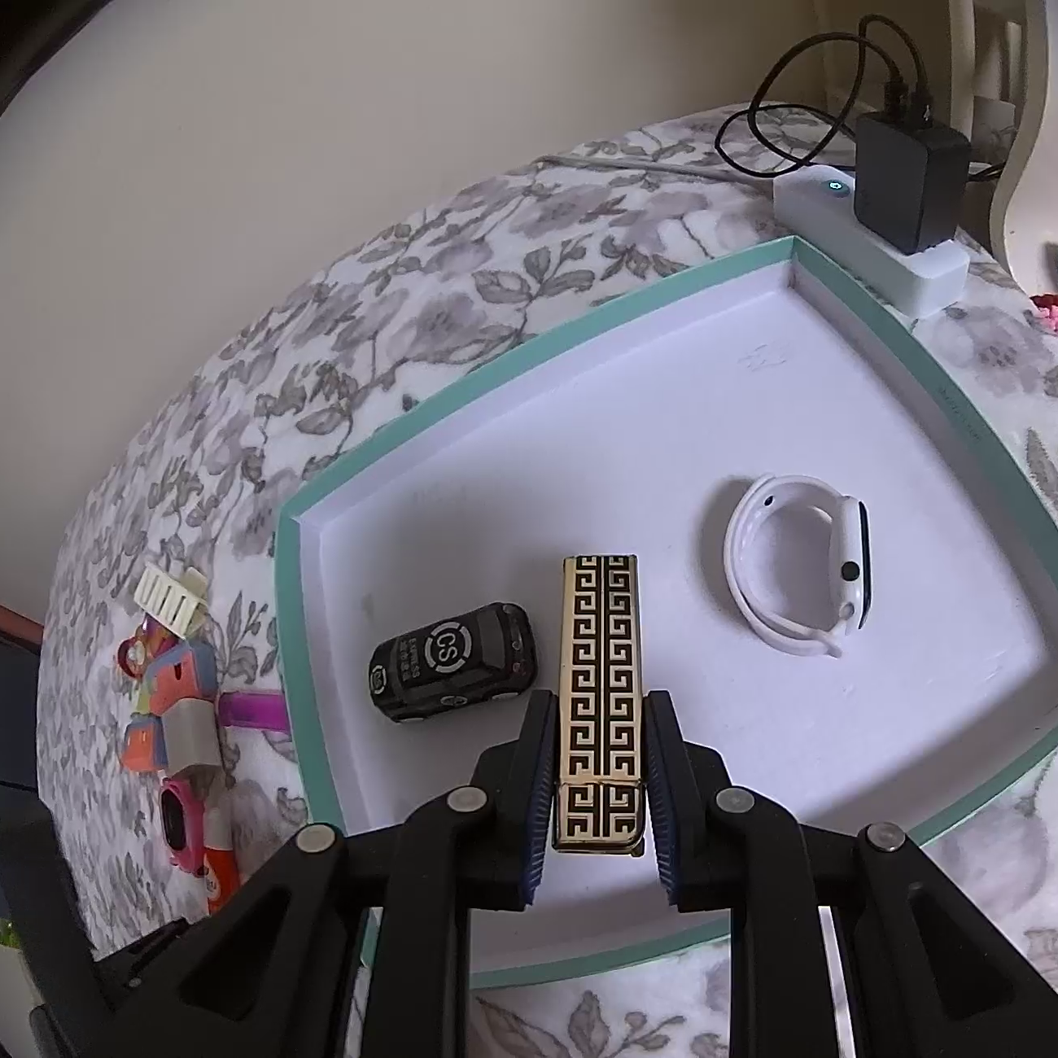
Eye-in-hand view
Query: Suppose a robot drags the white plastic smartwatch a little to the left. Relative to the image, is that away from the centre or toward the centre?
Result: toward the centre
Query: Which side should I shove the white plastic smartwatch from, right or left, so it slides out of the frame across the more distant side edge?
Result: right
